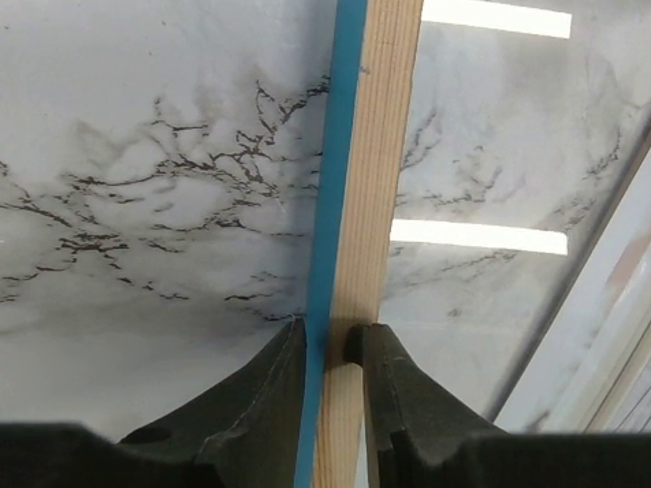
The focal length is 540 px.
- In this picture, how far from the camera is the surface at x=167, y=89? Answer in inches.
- ~5.1 inches
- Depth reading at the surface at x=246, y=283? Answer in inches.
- ~6.0 inches
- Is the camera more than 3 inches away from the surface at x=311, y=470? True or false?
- True
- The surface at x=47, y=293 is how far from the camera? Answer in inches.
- ~5.3 inches
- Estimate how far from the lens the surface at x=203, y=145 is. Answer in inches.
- ~5.4 inches
